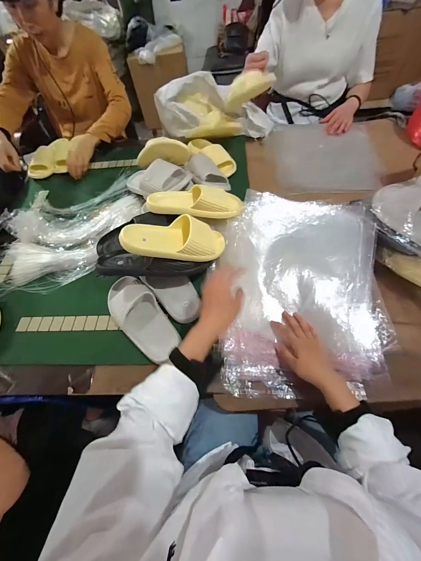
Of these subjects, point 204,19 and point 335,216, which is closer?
point 335,216

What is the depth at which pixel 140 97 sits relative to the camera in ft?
5.849

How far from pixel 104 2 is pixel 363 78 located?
6.040 feet

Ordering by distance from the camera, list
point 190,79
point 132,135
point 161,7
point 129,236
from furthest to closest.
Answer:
point 161,7, point 132,135, point 190,79, point 129,236

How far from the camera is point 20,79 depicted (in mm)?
916

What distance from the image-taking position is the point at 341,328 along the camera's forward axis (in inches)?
19.94

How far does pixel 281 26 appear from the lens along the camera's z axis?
86.6 centimetres

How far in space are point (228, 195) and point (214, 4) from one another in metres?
1.879

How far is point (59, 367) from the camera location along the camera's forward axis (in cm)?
56.0

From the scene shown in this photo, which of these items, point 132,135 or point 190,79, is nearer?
point 190,79

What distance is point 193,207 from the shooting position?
617mm

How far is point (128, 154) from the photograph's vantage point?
3.155 ft

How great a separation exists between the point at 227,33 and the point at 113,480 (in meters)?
2.313

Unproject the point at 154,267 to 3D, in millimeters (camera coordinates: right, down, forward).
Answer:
(-128, -29, 561)

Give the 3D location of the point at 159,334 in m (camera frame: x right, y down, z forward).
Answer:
(-0.117, 0.123, 0.559)

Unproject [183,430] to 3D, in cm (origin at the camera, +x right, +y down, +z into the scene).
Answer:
(-4.3, 23.3, 38.3)

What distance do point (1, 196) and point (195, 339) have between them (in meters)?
0.902

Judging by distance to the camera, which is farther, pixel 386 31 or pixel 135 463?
pixel 386 31

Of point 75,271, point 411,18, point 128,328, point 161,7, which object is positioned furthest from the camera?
point 161,7

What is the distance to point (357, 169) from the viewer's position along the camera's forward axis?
2.601 ft

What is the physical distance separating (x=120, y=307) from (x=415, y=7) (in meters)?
2.254

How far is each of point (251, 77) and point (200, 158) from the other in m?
0.258

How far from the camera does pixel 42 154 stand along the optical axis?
917 mm
